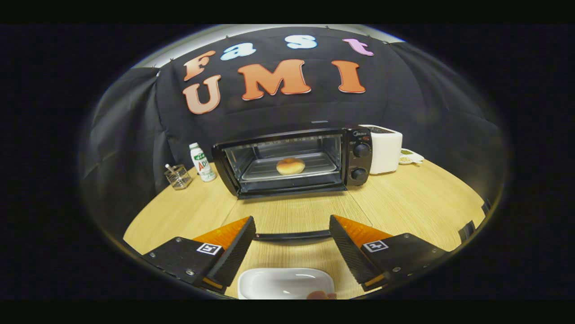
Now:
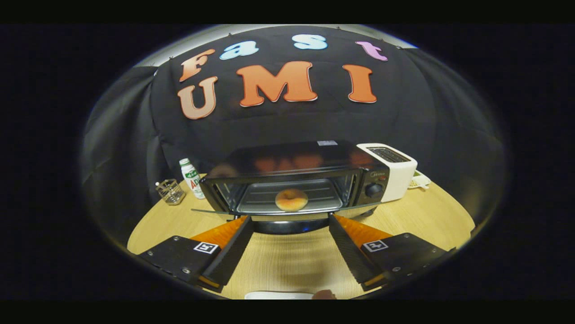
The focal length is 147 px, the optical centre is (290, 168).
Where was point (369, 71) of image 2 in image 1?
[356, 65]
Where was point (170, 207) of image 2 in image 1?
[177, 192]
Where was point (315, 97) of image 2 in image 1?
[309, 89]
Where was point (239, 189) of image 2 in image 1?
[244, 162]
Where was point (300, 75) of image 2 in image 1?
[294, 71]
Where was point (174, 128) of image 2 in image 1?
[179, 124]
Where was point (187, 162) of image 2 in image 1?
[196, 146]
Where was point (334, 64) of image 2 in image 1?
[324, 60]
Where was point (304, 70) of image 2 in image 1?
[297, 67]
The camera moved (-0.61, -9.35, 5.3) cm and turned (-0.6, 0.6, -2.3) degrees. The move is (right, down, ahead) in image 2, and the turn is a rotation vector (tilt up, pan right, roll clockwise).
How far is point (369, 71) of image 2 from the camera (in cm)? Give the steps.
Match in image 1: (356, 65)
Lens distortion: too large to triangulate
Depth by eye ≈ 50.5 cm
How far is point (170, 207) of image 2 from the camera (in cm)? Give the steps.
Match in image 1: (177, 192)
Lens distortion: too large to triangulate
Depth by eye ≈ 43.9 cm
